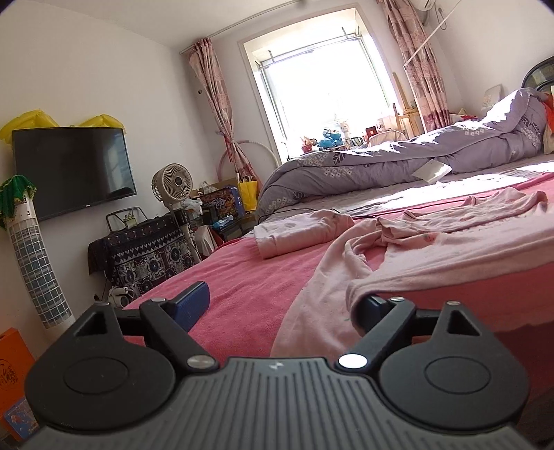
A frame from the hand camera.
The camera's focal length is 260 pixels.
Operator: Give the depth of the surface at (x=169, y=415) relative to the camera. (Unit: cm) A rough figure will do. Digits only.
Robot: 4
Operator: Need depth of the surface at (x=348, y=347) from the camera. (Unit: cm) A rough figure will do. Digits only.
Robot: 20
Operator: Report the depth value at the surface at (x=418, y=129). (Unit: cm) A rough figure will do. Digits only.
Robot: 222
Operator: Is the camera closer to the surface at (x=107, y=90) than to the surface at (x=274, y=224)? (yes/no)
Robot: No.
